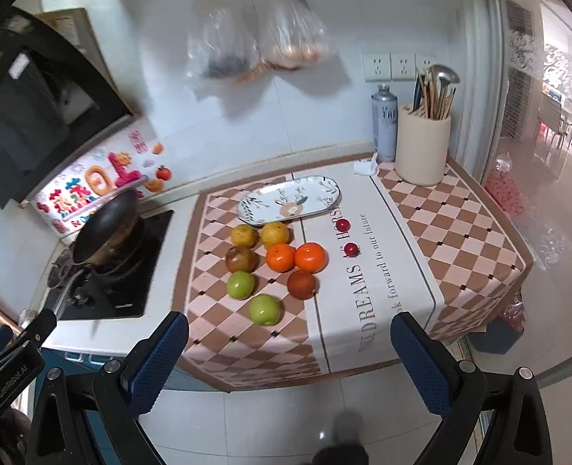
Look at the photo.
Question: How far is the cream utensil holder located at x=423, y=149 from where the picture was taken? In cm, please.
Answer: Roughly 53.2 centimetres.

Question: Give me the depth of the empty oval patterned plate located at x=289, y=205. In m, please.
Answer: 0.653 metres.

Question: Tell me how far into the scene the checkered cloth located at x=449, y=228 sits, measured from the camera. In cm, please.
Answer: Roughly 49.2 centimetres from the viewpoint.

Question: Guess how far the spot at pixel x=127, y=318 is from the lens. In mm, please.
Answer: Somewhere near 512 millimetres.

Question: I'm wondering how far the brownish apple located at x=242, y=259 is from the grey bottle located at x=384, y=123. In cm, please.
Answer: Around 55.0 centimetres, point to point.

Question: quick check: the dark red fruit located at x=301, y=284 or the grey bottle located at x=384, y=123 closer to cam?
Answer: Looks like the dark red fruit.

